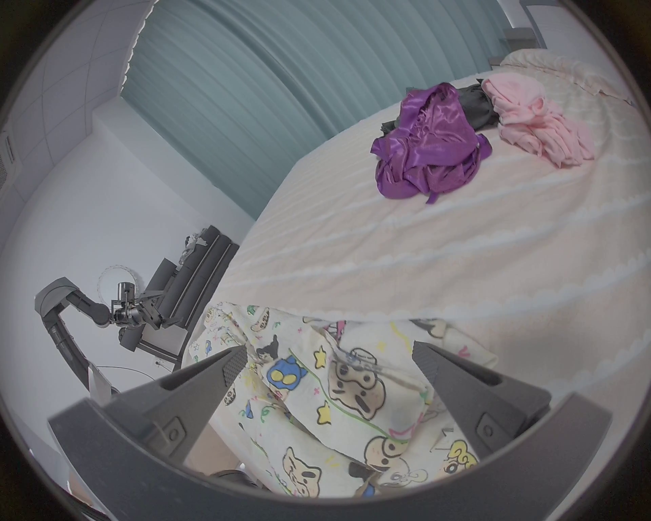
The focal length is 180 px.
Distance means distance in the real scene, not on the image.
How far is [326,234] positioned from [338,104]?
52.44 inches

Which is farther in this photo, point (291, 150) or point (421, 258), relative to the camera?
point (291, 150)

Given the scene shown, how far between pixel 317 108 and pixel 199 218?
1.818 meters

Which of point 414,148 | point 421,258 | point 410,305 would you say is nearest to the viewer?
point 410,305

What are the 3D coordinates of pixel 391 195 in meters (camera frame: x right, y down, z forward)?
(0.114, -0.112, 0.282)

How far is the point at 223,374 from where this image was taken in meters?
0.066

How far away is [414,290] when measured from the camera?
17.8 cm

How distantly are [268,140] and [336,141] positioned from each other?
94.6 cm

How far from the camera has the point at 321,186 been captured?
0.543m

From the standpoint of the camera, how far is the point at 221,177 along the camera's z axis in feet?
6.188

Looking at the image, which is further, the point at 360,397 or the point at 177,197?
the point at 177,197

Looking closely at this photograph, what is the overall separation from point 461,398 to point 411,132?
16.42 inches

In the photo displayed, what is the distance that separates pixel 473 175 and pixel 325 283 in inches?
11.19

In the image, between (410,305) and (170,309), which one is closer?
(410,305)

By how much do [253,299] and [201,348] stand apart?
0.224 m

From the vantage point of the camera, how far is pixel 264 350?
0.238 m

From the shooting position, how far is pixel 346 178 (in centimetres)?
46.5

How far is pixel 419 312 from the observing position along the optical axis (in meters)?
0.160

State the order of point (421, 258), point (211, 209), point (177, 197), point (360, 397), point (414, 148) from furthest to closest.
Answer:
point (211, 209)
point (177, 197)
point (414, 148)
point (421, 258)
point (360, 397)

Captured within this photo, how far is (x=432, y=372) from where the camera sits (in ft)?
0.214

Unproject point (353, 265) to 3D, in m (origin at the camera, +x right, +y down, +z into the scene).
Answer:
(0.041, 0.007, 0.258)

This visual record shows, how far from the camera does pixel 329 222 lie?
0.375m

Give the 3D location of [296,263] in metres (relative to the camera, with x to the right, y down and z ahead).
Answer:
(-0.060, 0.005, 0.361)
